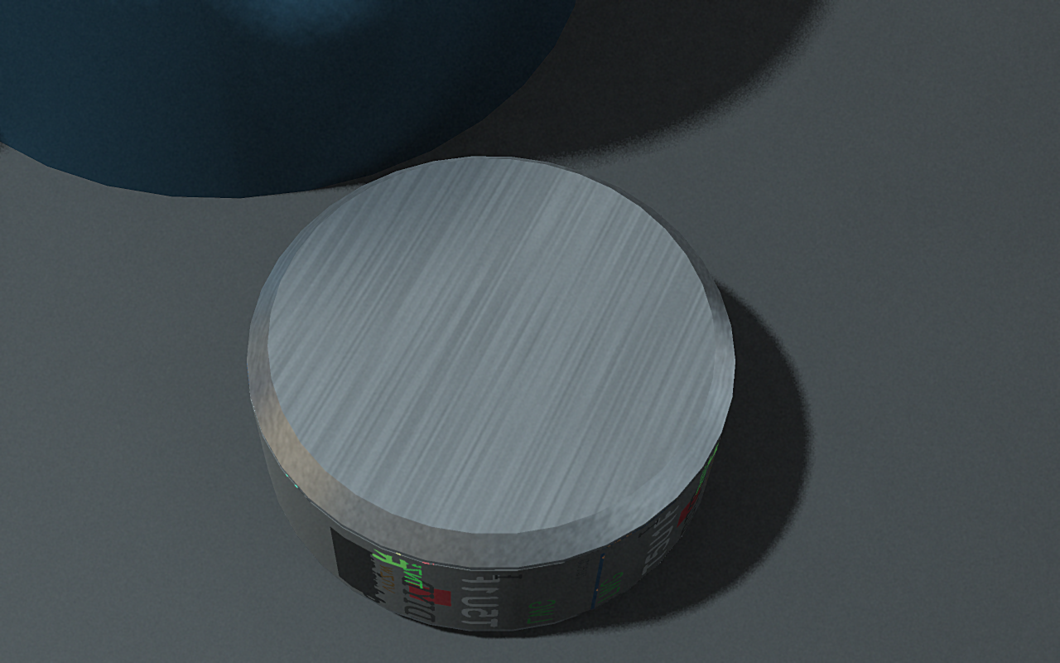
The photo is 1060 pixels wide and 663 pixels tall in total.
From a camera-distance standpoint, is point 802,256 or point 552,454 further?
point 802,256

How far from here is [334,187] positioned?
30.5cm

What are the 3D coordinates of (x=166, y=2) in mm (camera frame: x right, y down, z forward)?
(-65, -59, 253)

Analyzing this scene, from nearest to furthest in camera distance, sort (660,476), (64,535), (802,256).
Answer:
(660,476) → (64,535) → (802,256)

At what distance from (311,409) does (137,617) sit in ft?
0.172

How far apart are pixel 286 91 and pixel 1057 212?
0.547 ft

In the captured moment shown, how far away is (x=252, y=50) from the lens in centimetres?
26.6

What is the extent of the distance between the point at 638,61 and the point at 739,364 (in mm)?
84

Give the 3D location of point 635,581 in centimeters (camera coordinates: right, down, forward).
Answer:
(1.9, 4.4, 25.1)

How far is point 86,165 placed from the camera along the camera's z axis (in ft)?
0.981

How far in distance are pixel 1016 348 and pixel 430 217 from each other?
0.124m

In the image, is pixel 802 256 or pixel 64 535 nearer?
pixel 64 535

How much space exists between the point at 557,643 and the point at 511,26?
0.428ft

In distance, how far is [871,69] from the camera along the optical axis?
1.084 ft

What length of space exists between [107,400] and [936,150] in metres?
0.186

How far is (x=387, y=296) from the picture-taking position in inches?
9.74

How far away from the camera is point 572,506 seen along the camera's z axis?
0.227 m

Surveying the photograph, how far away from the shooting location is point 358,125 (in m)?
0.292

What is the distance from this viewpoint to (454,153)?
0.312 m

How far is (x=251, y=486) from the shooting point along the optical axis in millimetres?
265

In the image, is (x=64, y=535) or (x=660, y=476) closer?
(x=660, y=476)

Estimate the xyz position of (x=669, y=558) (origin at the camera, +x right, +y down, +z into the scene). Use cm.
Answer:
(2.6, 4.2, 26.0)

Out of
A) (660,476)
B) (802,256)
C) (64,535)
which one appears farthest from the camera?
(802,256)
